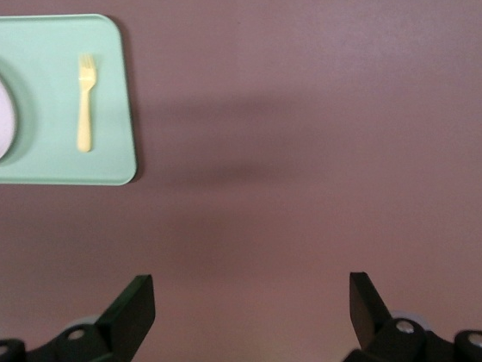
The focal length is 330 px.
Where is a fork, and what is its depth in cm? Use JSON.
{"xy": [83, 102], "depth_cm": 52.5}
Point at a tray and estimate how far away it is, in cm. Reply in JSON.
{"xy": [48, 164], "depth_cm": 56.2}
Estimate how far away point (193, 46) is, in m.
0.491
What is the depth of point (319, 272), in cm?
57.1
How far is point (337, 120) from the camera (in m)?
0.499
